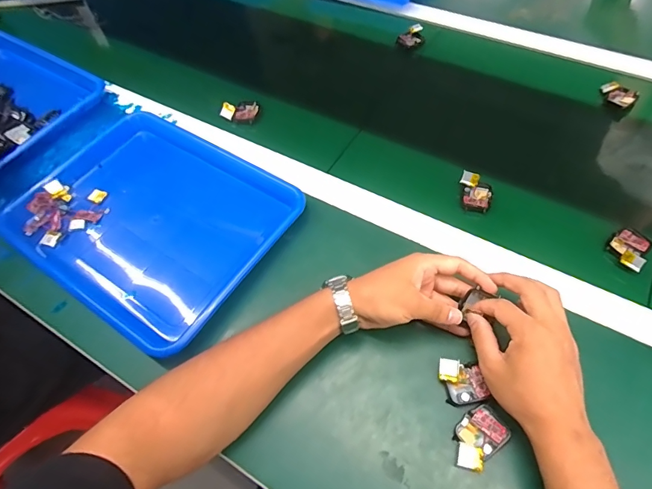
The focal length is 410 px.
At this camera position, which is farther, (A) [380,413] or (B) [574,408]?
(A) [380,413]

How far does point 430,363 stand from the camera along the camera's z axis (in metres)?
0.41

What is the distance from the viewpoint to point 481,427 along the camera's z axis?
0.36 metres

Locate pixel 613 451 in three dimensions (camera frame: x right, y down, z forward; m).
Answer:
(0.261, 0.189, 0.352)

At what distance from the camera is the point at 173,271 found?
49.8 cm

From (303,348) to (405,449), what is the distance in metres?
0.13

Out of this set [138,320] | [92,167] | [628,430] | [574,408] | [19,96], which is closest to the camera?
[574,408]

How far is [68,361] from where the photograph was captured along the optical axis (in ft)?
2.20

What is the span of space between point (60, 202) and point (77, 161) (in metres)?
0.06

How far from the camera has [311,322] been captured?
384 millimetres

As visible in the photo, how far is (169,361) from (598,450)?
0.39m

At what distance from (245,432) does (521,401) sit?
9.77 inches

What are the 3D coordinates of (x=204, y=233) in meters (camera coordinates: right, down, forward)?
(-0.149, -0.014, 0.520)

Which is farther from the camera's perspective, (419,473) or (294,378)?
(294,378)

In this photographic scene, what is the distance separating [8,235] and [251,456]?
1.363ft

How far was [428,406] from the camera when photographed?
384mm

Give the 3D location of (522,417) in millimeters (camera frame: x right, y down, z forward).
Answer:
(160, 140, 320)

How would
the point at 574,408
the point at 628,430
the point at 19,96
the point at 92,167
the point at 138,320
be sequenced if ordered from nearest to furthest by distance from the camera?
the point at 574,408
the point at 628,430
the point at 138,320
the point at 92,167
the point at 19,96

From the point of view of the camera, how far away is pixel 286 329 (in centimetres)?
38.1

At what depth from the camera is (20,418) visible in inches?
27.43

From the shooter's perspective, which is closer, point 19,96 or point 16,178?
point 16,178

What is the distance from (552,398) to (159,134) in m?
0.59

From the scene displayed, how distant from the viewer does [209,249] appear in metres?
0.51
